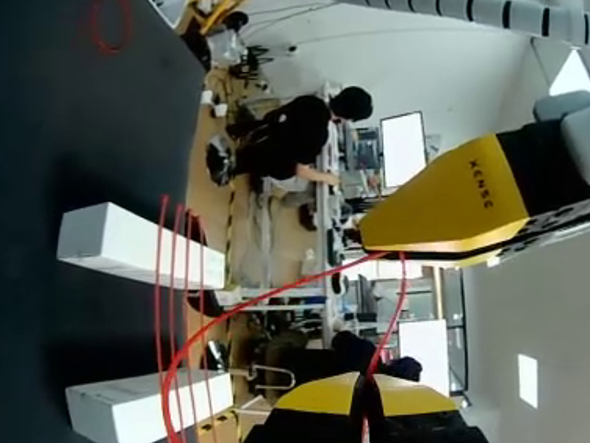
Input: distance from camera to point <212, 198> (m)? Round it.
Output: 2.2 m.
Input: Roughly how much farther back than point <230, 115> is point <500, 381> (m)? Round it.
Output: 1.2 m.
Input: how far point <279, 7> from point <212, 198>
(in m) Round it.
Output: 1.6 m.
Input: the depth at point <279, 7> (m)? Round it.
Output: 2.2 m.
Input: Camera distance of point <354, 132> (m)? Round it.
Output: 2.6 m.
